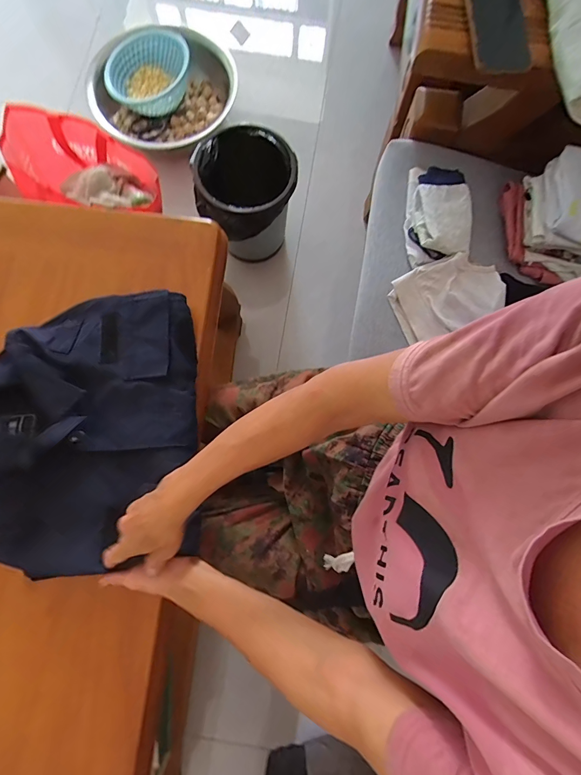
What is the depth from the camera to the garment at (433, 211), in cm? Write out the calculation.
Edges: (430, 167), (429, 263)
Physical size parallel to the image plane ~ 16.1 cm
Size in pixels = sqrt((430 - 429)**2 + (263 - 167)**2) = 96 px
Focal length ~ 370 px
Distance from the camera = focal length * physical size / size in pixels = 370 * 16.1 / 96 = 62.1 cm
